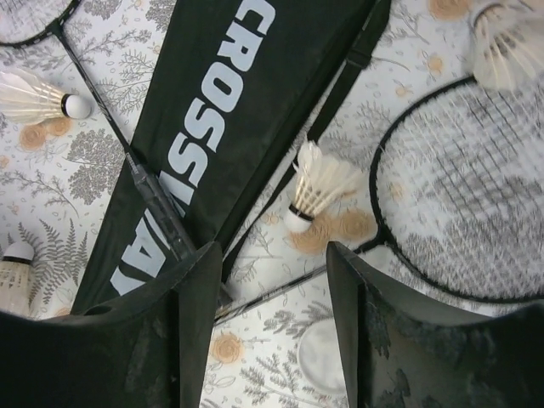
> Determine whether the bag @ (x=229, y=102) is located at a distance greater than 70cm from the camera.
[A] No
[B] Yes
[A] No
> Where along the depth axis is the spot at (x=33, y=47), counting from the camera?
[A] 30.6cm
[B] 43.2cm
[B] 43.2cm
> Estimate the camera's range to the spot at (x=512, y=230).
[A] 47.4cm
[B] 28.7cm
[B] 28.7cm
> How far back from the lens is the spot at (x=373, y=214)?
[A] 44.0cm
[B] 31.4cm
[B] 31.4cm
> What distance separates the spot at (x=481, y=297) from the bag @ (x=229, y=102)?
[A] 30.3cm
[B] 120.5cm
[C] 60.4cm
[A] 30.3cm
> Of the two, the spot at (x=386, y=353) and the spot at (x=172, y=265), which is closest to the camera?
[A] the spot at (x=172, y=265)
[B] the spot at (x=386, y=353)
[B] the spot at (x=386, y=353)
